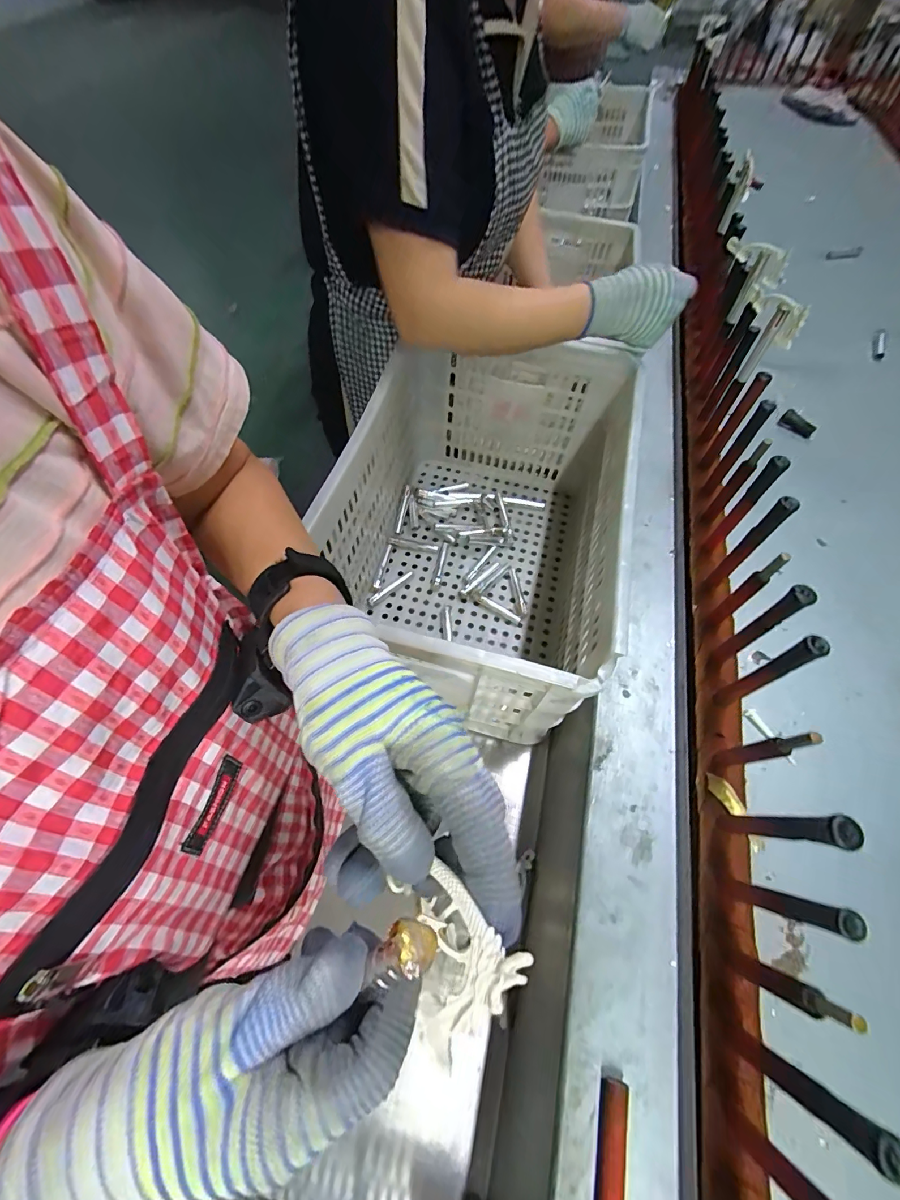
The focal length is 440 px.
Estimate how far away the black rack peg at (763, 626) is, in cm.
42.8
